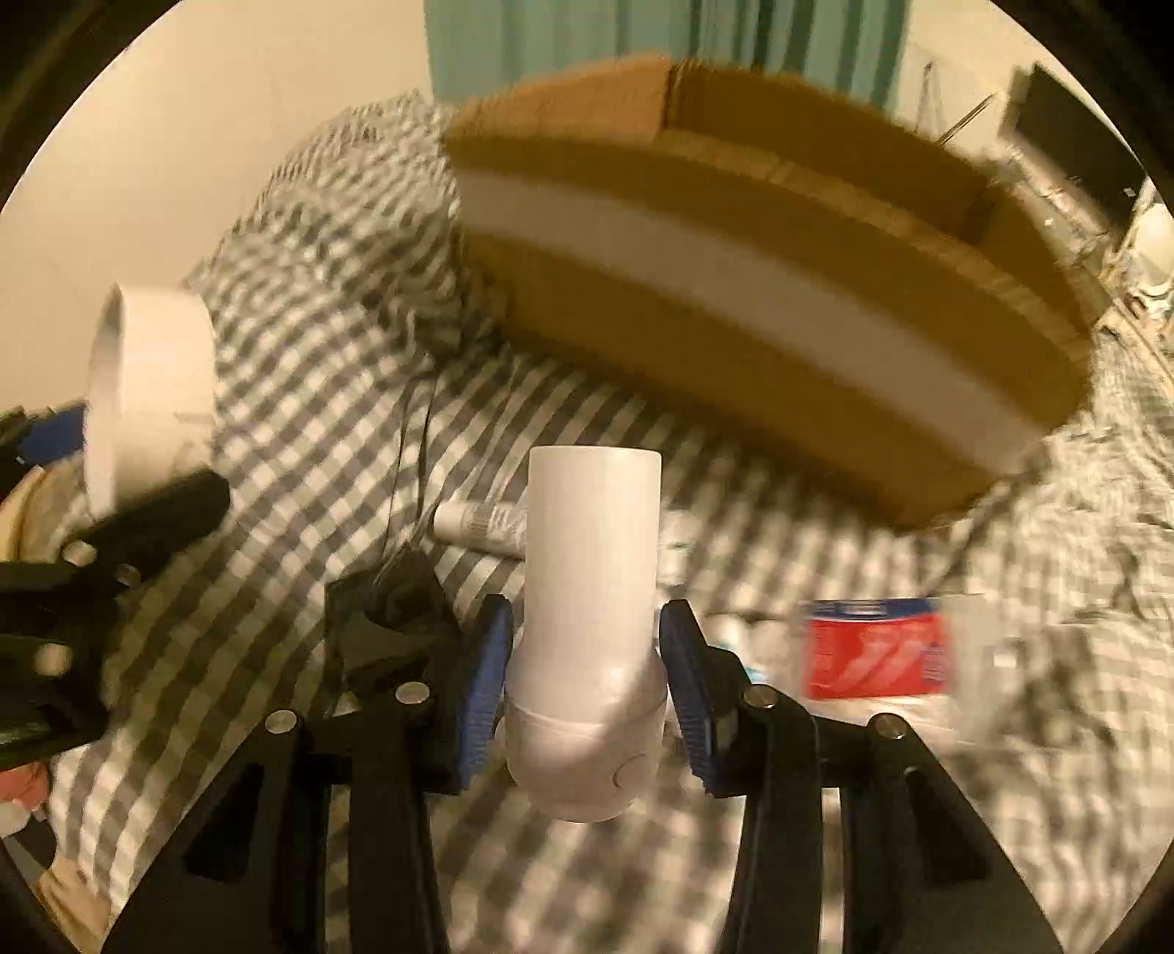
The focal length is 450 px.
<question>gripper aperture needed for the white tube located at x=585, y=677? Tell me briefly.</question>
<answer>I'd say 3.2 cm.</answer>
<question>How far apart, point to point, are the grey checked bedspread located at x=368, y=398 and the white tube located at x=585, y=677? Tell me briefly.</question>
<answer>Straight line: 19.3 cm.</answer>
<question>Camera distance of the white tube located at x=585, y=677? Tell me briefly.</question>
<answer>The camera is 10.0 cm from the white tube located at x=585, y=677.</answer>
